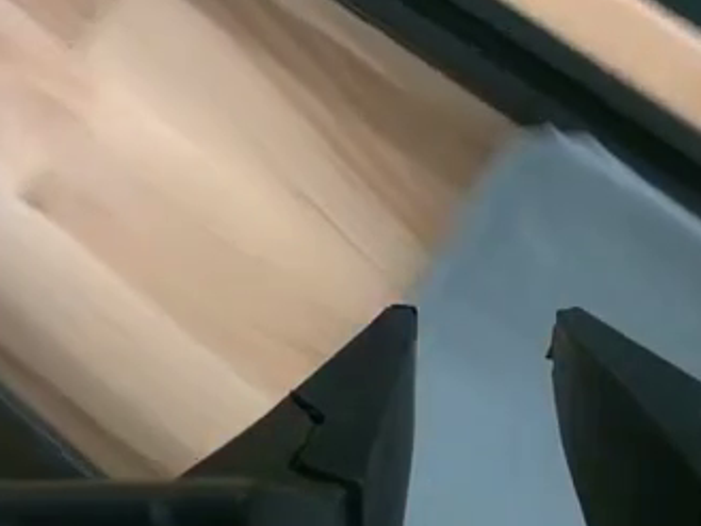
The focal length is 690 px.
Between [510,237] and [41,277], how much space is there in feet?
0.44

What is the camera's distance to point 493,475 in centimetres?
16.1

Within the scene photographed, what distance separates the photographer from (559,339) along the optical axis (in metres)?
0.10

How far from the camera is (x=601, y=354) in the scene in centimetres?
8.5

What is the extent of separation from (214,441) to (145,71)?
10.3 centimetres

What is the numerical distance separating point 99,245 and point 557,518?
14.0cm

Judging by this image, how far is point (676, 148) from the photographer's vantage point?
0.467 ft

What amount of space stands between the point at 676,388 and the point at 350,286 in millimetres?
113

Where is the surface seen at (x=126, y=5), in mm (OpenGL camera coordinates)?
(-62, 72, -199)

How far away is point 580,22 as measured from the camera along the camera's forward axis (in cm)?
15.4

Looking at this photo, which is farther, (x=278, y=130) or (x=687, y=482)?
(x=278, y=130)

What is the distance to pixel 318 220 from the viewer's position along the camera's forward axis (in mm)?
183

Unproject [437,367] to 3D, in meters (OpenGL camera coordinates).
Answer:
(0.021, -0.024, -0.163)

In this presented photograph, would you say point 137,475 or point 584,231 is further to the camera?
point 137,475

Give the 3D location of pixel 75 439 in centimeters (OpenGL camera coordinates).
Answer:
(-7.5, -4.9, -20.4)

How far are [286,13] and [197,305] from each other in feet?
0.27

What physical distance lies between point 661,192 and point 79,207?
155mm

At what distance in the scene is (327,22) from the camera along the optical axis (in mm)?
181

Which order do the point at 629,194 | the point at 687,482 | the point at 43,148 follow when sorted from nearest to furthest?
1. the point at 687,482
2. the point at 629,194
3. the point at 43,148

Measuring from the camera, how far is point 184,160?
19.4 cm

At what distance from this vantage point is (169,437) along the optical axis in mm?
197

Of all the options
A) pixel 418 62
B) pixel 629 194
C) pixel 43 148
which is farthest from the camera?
pixel 43 148

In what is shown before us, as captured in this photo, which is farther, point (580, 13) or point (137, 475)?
point (137, 475)
